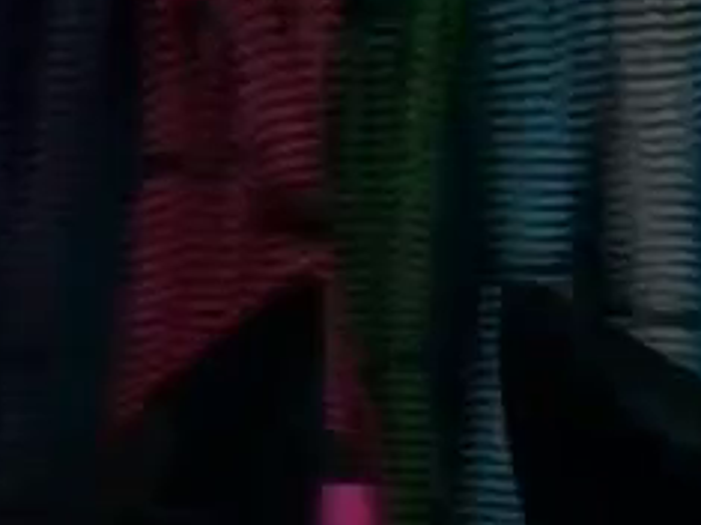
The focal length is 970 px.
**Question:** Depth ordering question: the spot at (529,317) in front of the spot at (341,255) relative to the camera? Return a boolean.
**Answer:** true

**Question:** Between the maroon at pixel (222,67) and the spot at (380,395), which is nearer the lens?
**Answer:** the maroon at pixel (222,67)

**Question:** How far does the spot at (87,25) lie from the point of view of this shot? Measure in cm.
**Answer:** ~13.2 cm

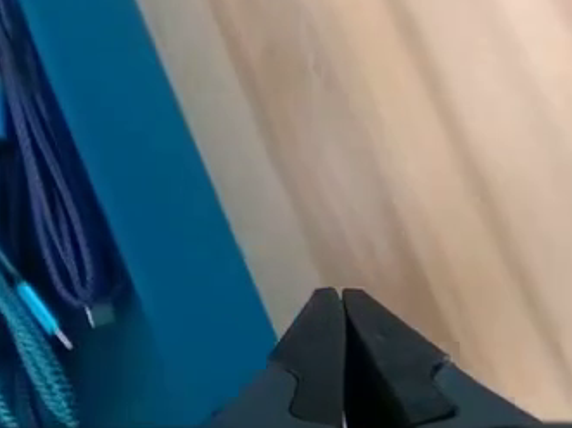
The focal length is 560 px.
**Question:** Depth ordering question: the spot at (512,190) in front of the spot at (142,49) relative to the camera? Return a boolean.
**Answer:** true

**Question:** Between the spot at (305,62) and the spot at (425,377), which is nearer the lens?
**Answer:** the spot at (425,377)

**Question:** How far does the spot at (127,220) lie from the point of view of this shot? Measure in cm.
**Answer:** ~16.1 cm

